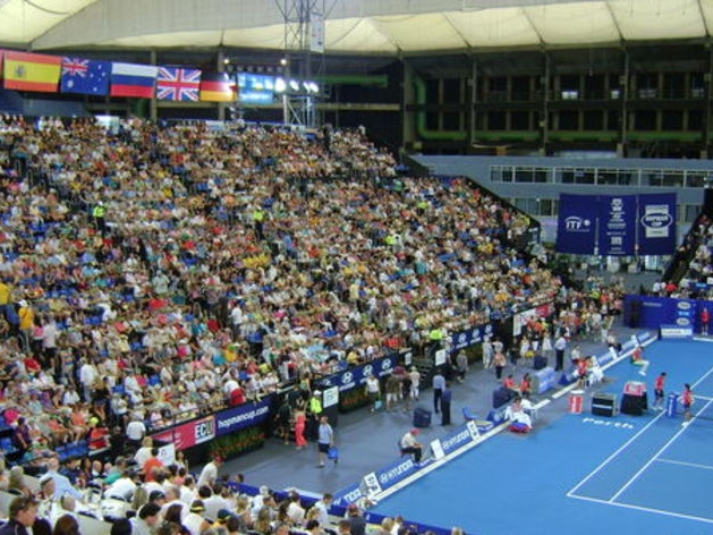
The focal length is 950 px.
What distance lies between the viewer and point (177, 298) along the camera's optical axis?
31.4 metres

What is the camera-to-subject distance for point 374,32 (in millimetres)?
59452

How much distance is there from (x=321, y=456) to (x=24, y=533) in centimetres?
1715

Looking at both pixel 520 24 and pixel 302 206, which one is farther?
pixel 520 24

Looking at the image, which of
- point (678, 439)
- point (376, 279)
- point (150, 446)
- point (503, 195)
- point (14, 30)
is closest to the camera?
point (150, 446)

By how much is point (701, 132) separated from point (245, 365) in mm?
41559

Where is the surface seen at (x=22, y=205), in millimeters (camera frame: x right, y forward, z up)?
(-11136, 31236, 2058)

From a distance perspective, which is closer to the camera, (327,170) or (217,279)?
(217,279)

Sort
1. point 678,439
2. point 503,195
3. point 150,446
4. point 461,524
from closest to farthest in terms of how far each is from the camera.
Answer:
point 150,446 → point 461,524 → point 678,439 → point 503,195

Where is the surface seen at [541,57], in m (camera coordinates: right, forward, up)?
(12.00, 62.15, 13.67)

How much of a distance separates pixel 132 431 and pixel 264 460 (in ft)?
15.0

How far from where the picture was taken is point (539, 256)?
51.7 meters

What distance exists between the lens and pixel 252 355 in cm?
3065

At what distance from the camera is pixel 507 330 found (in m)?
39.2

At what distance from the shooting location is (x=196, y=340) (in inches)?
1142

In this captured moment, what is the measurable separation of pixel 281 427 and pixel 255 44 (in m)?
36.1

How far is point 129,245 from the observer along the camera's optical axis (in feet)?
107

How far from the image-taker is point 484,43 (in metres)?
60.4

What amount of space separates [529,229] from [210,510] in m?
41.7

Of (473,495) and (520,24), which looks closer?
(473,495)

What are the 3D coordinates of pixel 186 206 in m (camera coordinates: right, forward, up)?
(-6.79, 37.66, 2.42)

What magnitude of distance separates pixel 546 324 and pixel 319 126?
21.9 m

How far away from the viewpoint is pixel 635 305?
1843 inches
